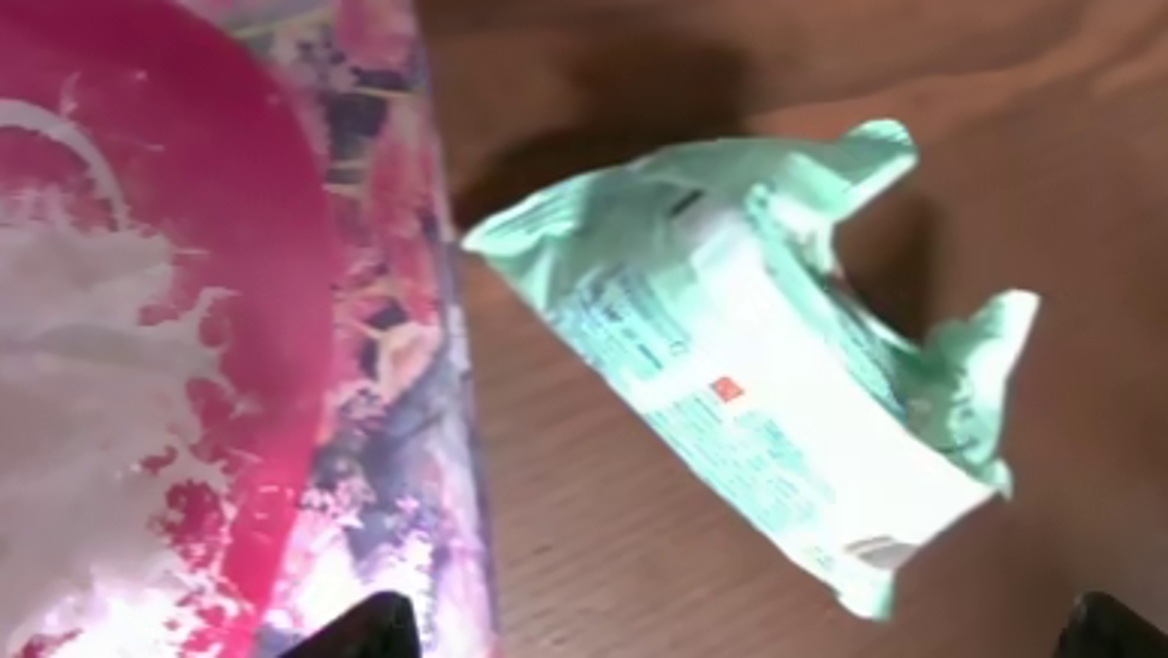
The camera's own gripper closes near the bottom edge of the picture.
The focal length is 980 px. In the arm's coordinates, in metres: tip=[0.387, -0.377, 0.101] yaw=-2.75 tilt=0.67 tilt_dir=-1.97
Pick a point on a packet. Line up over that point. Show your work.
Packet: at (774, 363)
Going straight down, the gripper lands at: (458, 473)
Error right in the image: about 0.043 m
Error up in the image: about 0.022 m
Image right, in the arm's axes = (cos(yaw), sin(yaw)) = (cos(-2.75), sin(-2.75)) = (-0.924, -0.382)
Image up, in the arm's axes = (-sin(yaw), cos(yaw)) = (0.382, -0.924)
Move = error right * image right + error up * image up = 0.043 * (-0.924, -0.382) + 0.022 * (0.382, -0.924) = (-0.031, -0.037) m
Goal = tip + move = (0.387, -0.377) + (-0.031, -0.037) = (0.356, -0.414) m
Length of the move = sqrt((-0.031)^2 + (-0.037)^2) = 0.048 m
Lined up already (within 0.02 m)? 0.048 >= 0.02, so no
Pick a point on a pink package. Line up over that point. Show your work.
Pink package: at (34, 363)
Going straight down, the gripper lands at: (458, 473)
Error right in the image: about -0.061 m
Error up in the image: about 0.026 m
Image right, in the arm's axes = (cos(yaw), sin(yaw)) = (cos(-2.75), sin(-2.75)) = (-0.924, -0.382)
Image up, in the arm's axes = (-sin(yaw), cos(yaw)) = (0.382, -0.924)
Move = error right * image right + error up * image up = -0.061 * (-0.924, -0.382) + 0.026 * (0.382, -0.924) = (0.066, -0.001) m
Goal = tip + move = (0.387, -0.377) + (0.066, -0.001) = (0.453, -0.378) m
Length of the move = sqrt(0.066^2 + (-0.001)^2) = 0.066 m
Lined up already (within 0.02 m)? 0.066 >= 0.02, so no
